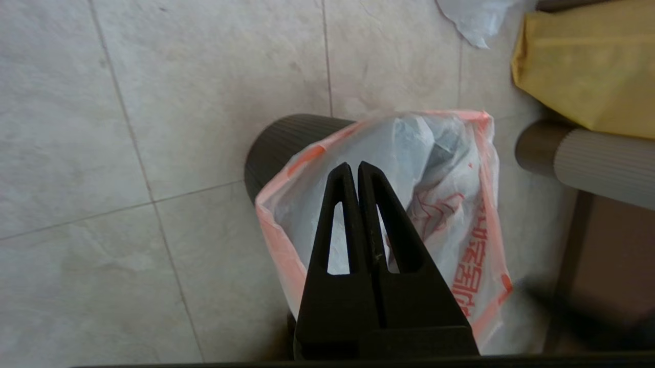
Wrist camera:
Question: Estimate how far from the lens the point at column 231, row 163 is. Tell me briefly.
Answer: Close to 524 mm.

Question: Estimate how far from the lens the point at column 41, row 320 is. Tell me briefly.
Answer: Close to 474 mm.

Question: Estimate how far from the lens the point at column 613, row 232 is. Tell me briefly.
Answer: Close to 1009 mm.

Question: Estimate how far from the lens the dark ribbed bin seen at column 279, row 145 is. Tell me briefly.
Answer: Close to 460 mm.

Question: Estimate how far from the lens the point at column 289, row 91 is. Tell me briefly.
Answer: Close to 529 mm.

